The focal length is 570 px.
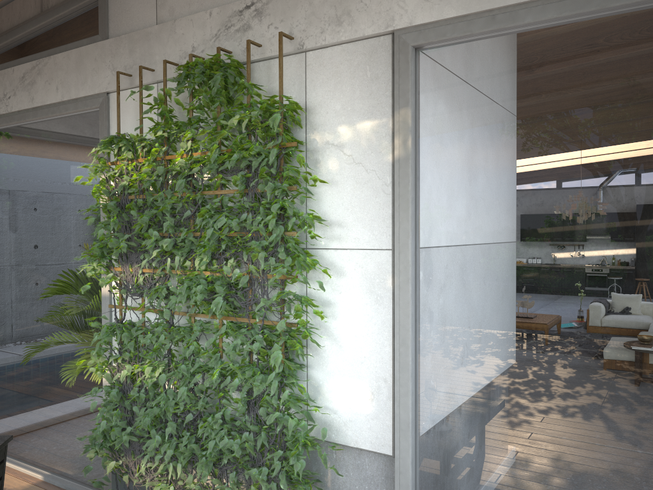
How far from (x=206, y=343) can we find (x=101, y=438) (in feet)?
3.35

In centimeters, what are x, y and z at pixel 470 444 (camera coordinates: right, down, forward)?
(61, 85, 240)

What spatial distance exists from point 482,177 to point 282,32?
1.18 metres

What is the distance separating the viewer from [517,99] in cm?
227

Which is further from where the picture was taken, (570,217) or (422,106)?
(422,106)

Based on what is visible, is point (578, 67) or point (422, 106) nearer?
point (578, 67)

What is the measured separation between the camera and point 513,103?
227cm

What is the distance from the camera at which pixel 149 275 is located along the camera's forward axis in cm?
329

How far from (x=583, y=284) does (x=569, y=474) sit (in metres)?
0.74

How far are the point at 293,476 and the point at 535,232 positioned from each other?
1582 millimetres

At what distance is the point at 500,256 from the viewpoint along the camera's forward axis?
2.31 m

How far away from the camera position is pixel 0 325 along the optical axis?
172 inches

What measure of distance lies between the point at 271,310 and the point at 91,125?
6.47 ft

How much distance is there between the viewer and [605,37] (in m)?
2.09

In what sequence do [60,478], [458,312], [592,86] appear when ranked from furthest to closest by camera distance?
[60,478], [458,312], [592,86]

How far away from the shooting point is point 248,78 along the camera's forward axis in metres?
2.81

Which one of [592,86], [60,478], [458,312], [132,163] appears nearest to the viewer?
[592,86]

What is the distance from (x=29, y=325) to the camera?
13.7ft

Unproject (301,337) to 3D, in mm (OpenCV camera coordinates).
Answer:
(-116, 439, 2675)

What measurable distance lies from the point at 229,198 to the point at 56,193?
5.61ft

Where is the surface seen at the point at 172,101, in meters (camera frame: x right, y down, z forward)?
(-0.89, -0.84, 3.29)

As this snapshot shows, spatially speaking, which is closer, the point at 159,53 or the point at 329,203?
the point at 329,203

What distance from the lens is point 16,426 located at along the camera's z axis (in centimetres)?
429
